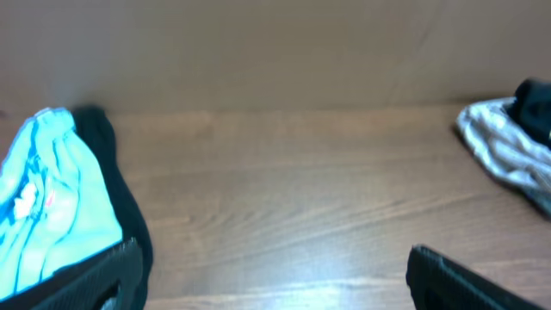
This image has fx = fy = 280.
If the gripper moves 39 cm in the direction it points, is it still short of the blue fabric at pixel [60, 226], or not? no
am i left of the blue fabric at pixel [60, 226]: no
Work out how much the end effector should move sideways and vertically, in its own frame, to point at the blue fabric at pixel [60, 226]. 30.2 cm left, 18.7 cm down
